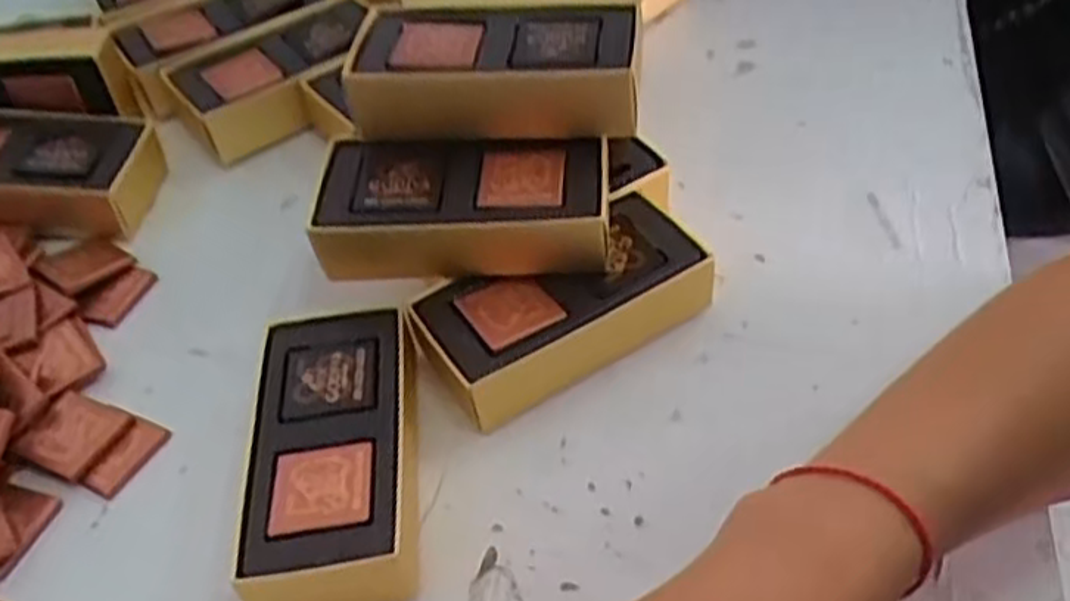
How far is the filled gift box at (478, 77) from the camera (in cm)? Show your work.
Edges: (344, 68), (639, 68)
Real size ≈ 12.0 cm
Size in pixels = 639 - 344 = 295 px
Focal length ≈ 940 px
Distance from the camera = focal length * real size / size in pixels = 940 * 12.0 / 295 = 38.2 cm
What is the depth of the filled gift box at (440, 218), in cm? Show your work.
Edges: (309, 212), (608, 210)
Real size ≈ 12.1 cm
Size in pixels = sqrt((608 - 309)^2 + (212 - 210)^2) = 299 px
Distance from the camera = focal length * real size / size in pixels = 940 * 12.1 / 299 = 38.0 cm
